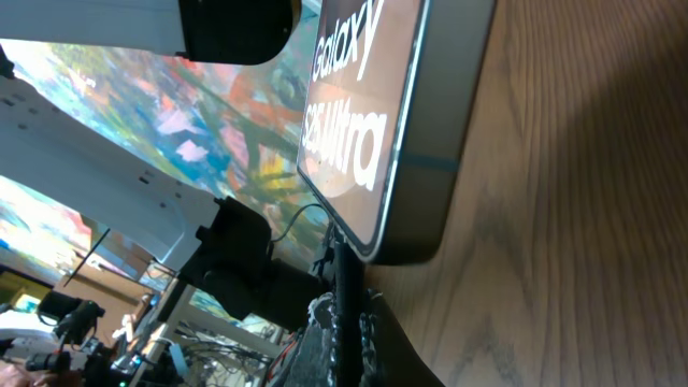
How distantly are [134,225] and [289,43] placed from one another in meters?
0.692

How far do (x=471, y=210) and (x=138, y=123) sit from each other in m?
1.295

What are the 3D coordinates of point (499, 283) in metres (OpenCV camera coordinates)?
(0.109, 0.063, 0.239)

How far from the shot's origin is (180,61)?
996 mm

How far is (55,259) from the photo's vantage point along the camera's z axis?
3.066 metres

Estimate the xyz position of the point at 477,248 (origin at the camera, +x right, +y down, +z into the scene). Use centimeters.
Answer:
(10.7, 4.5, 27.2)

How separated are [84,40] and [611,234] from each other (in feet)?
1.073

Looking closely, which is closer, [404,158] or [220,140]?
[404,158]

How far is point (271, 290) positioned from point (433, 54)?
344mm

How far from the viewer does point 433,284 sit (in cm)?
29.2

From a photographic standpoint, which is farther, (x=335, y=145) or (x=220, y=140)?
(x=220, y=140)

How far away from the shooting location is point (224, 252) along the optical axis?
0.322 meters

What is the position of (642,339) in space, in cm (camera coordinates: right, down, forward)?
(13.8, 6.7, 15.8)

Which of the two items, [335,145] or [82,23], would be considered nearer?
[335,145]

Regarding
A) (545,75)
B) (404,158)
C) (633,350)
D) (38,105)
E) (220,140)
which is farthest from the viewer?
(220,140)

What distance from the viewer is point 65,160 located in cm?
26.3

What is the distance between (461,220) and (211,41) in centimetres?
23.7

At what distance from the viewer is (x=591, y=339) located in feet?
0.572

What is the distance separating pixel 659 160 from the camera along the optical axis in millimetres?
195

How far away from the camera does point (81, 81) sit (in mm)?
1169

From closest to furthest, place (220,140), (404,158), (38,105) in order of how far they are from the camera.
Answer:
1. (404,158)
2. (38,105)
3. (220,140)

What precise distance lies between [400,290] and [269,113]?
2.767 feet

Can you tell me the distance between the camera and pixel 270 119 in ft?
3.511
